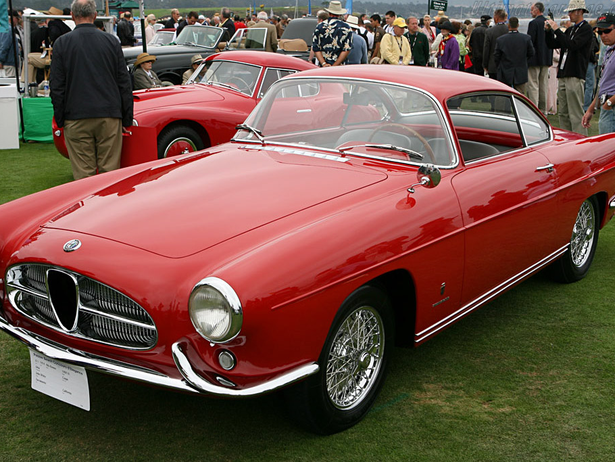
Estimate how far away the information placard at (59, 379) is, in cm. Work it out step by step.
Opposite edges: (30, 349), (89, 410)
Physical size ≈ 37.0 cm
Apparent size = √((89 - 30)² + (410 - 349)²) = 85 px
Focal length ≈ 680 px
Distance = focal length · physical size / apparent size = 680 · 37.0 / 85 = 296.0 cm
